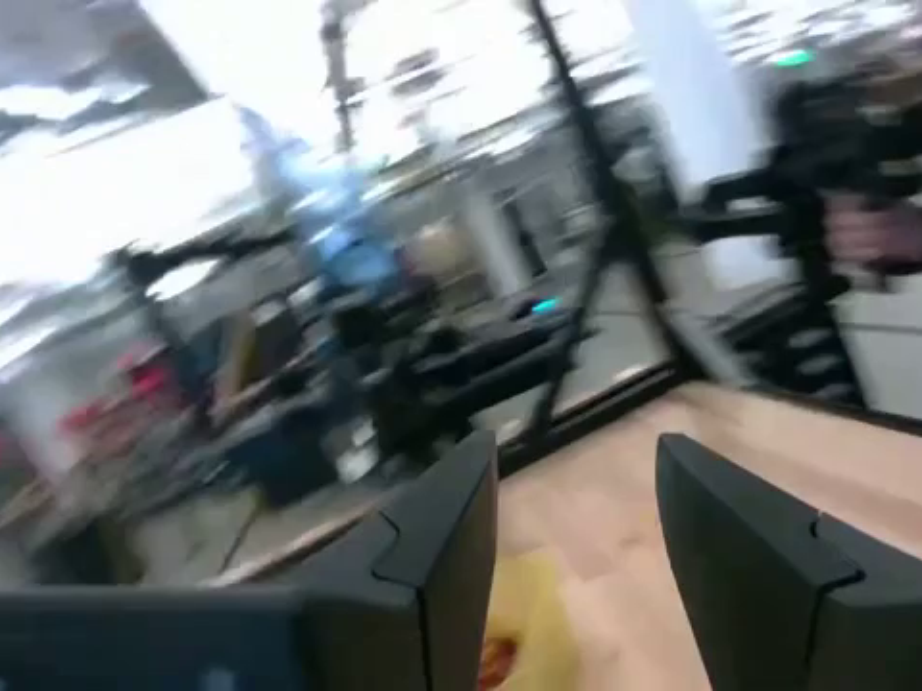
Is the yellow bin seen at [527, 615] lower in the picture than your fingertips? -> yes
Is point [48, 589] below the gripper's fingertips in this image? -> yes
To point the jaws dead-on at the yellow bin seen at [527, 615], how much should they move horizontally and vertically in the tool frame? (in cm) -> 0.8 centimetres left, 22.5 centimetres down
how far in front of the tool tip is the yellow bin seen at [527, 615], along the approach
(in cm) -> 20.4 centimetres
